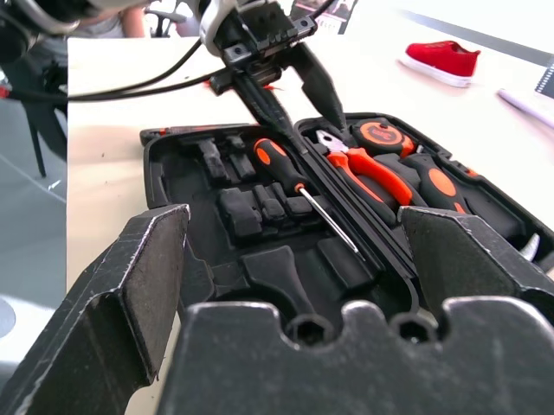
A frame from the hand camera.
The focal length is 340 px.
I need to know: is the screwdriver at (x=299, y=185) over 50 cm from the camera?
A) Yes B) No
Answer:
B
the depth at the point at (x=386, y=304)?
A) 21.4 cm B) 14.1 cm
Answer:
A
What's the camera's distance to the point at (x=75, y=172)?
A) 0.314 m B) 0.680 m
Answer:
A
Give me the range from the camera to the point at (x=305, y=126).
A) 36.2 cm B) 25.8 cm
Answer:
A
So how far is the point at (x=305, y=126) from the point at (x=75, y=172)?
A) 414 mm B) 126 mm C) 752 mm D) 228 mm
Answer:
D
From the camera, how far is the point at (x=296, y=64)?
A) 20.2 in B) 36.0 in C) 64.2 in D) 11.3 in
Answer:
D
